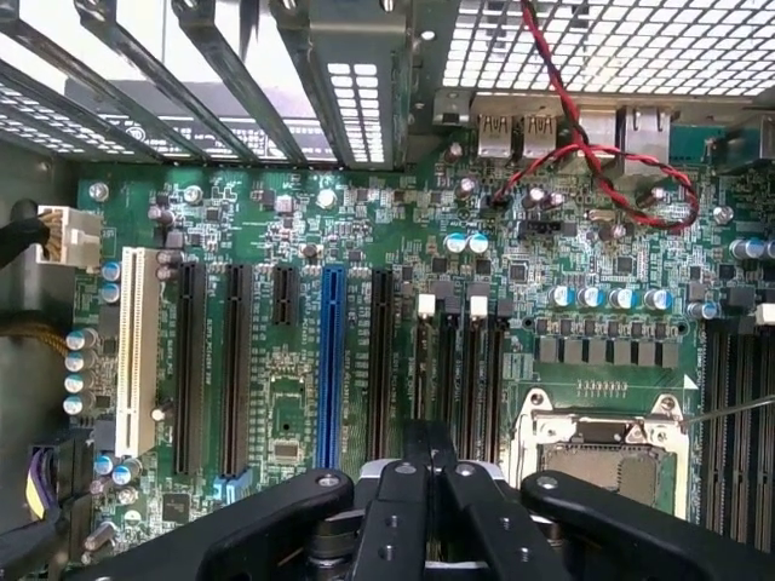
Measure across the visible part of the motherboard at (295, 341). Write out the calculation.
Physical size ≈ 27.2 cm
Opposite edges: (74, 352), (705, 321)
Size in the image = sqrt((705 - 74)^2 + (352 - 321)^2) = 632 px
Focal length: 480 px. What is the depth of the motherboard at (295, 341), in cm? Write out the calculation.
Depth = focal length * physical size / size in the image = 480 * 27.2 / 632 = 20.7 cm
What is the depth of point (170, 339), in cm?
20.7
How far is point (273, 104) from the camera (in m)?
0.14
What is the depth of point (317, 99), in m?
0.13
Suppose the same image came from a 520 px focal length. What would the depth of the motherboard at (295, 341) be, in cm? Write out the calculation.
Depth = focal length * physical size / size in the image = 520 * 27.2 / 632 = 22.4 cm
